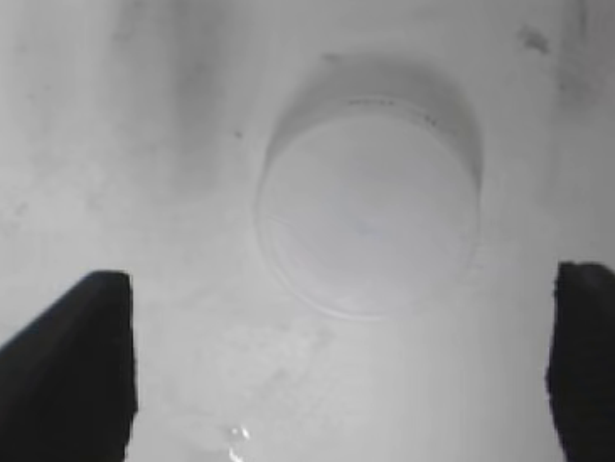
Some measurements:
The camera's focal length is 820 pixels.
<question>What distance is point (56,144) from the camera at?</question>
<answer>It's about 0.156m away.</answer>
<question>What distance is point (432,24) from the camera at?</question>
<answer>It's about 0.137m away.</answer>
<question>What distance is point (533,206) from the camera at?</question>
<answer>It's about 0.149m away.</answer>
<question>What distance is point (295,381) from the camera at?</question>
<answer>It's about 0.173m away.</answer>
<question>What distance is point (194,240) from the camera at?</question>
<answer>It's about 0.161m away.</answer>
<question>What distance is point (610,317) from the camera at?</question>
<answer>It's about 0.099m away.</answer>
